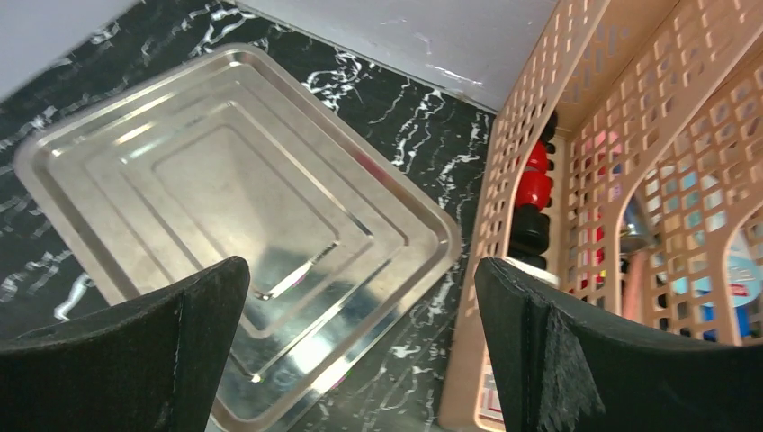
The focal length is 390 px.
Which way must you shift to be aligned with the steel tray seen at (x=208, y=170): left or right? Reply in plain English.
Relative to my fingers, the steel tray seen at (x=208, y=170) is on my left.
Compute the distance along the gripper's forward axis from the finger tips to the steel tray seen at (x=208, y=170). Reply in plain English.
Along where the gripper points, the separation between its tips and the steel tray seen at (x=208, y=170) is 19.3 cm.
